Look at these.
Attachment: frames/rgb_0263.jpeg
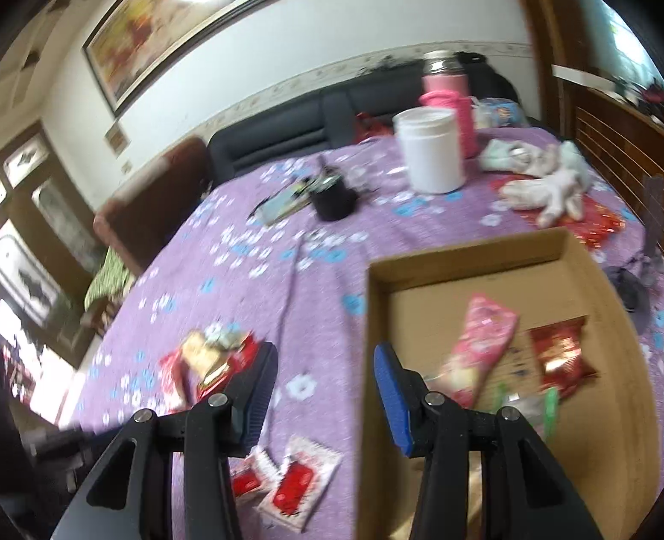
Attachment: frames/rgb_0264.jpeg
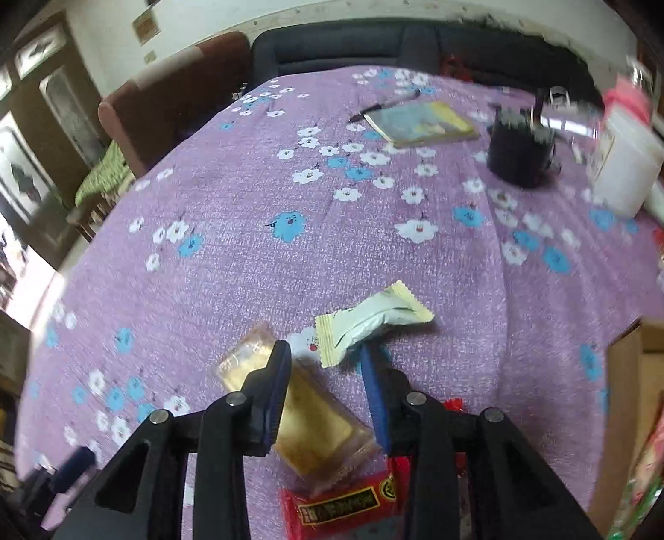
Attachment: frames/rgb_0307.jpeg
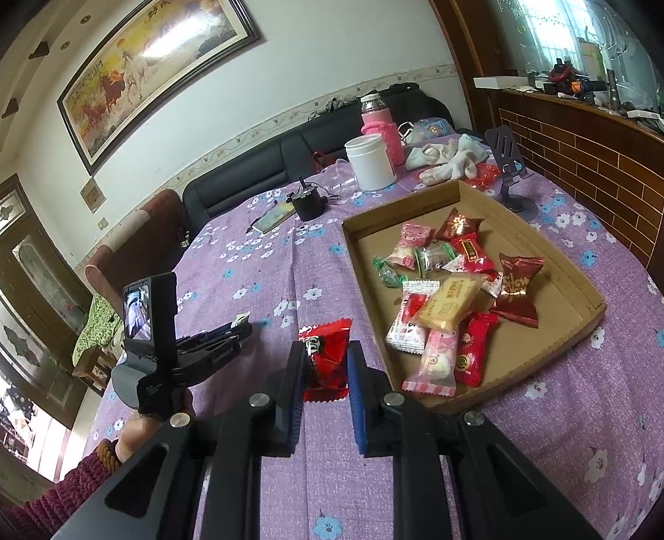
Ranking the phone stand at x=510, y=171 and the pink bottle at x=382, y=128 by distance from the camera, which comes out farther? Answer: the pink bottle
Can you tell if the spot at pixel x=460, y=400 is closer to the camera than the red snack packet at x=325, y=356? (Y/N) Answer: N
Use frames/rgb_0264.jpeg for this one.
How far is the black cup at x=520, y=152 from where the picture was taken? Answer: roughly 15.6 cm
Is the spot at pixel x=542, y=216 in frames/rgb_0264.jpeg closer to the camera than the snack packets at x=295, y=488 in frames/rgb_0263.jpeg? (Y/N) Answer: N
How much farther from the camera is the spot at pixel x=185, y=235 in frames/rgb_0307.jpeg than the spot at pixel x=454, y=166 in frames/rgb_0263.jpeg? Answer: 134.5 cm
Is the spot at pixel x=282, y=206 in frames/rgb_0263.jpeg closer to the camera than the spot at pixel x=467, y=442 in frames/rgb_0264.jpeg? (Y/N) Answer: N
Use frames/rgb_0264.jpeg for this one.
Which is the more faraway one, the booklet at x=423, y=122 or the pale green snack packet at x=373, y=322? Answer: the booklet
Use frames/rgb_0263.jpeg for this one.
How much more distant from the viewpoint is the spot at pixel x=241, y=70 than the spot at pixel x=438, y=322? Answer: roughly 103.9 cm
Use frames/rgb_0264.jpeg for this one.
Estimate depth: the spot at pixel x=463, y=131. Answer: roughly 22.5 cm
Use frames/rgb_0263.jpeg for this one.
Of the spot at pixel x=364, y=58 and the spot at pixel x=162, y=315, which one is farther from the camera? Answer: the spot at pixel x=364, y=58
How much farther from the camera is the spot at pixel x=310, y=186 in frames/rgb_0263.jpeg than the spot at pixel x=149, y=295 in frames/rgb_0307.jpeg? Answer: 16.0 cm
